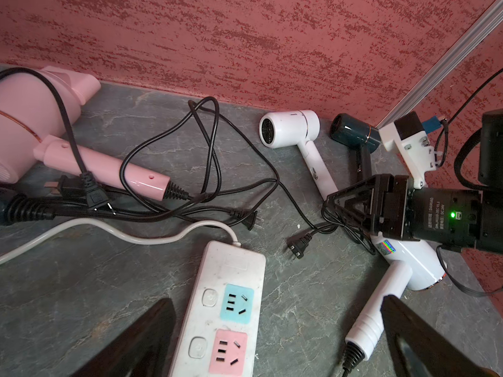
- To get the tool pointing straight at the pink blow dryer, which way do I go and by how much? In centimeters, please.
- 25.9 centimetres left, 3.6 centimetres up
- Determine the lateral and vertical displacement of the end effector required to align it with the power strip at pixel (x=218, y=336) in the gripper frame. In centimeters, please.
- 6.1 centimetres left, 13.8 centimetres down
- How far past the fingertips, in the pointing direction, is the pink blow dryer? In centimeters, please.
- 15.9 centimetres
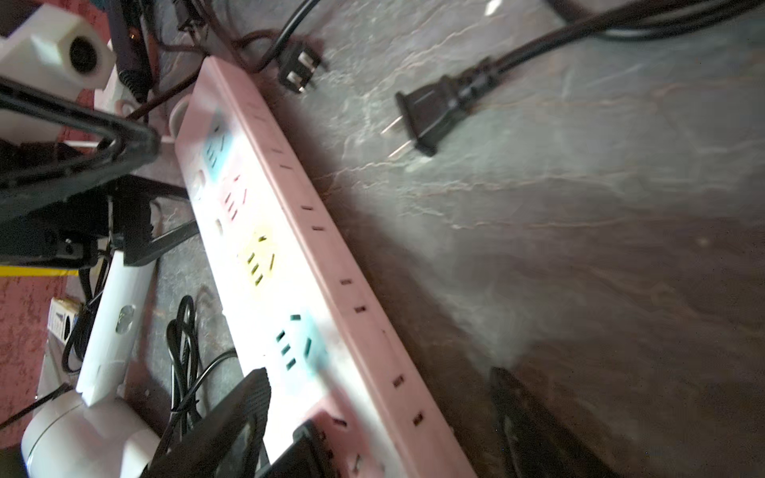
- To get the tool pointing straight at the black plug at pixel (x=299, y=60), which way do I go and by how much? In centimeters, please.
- 5.0 centimetres left, 10.3 centimetres up
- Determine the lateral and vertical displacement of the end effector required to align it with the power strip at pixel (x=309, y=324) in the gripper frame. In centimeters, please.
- 2.9 centimetres left, 0.6 centimetres up
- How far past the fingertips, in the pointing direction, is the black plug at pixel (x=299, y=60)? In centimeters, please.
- 12.9 centimetres
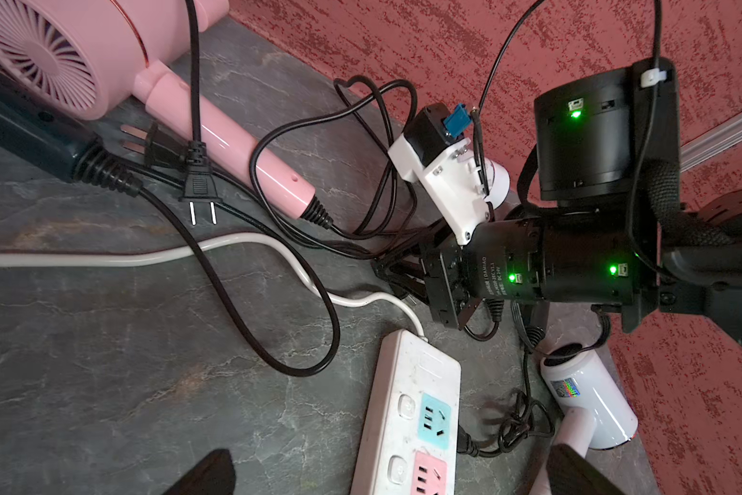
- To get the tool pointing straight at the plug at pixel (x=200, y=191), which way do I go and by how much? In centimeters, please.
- 13.4 centimetres left, 3.8 centimetres up
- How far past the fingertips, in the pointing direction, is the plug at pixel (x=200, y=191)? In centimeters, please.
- 16.7 centimetres
